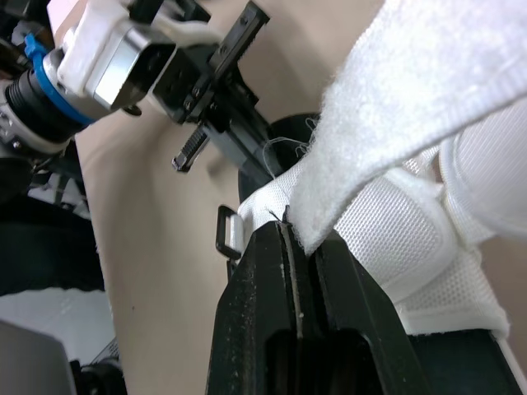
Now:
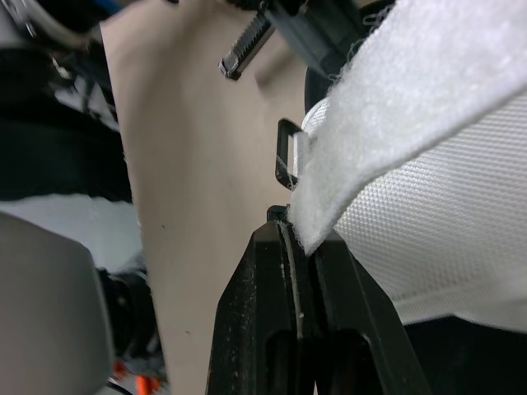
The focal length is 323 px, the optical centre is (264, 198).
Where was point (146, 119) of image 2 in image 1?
[117, 211]
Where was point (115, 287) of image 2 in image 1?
[88, 379]
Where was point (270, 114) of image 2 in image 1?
[220, 199]
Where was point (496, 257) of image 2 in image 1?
hidden
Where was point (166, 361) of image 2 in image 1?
out of view
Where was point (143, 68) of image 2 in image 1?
[114, 168]
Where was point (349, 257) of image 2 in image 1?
on the gripper
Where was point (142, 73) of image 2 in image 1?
[112, 172]
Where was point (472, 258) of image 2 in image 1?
hidden
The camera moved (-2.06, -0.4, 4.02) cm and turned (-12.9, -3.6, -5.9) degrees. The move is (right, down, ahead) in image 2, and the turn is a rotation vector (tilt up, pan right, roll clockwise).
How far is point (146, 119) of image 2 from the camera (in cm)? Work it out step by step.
In image 1: (117, 211)
Lens distortion: small
Without the rotation = (117, 211) rotated by (12.9, 3.6, 5.9) degrees = (141, 124)
Parallax in x = 141 - 146 = -5 px, too small to triangulate
Depth by eye: about 30.0 cm
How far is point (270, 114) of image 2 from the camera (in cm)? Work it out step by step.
In image 1: (220, 199)
Lens distortion: small
Without the rotation = (220, 199) rotated by (12.9, 3.6, 5.9) degrees = (244, 122)
Parallax in x = 244 - 270 = -26 px
Pixels from centre = 244 - 264 = -20 px
Depth = (focal length * move right - pixels from centre * move ahead) / parallax = (323 * (-2.06) - (-20) * 4.02) / (-26) = (-665.38 - (-80.4)) / (-26) = -584.98 / (-26) = 22.5 cm
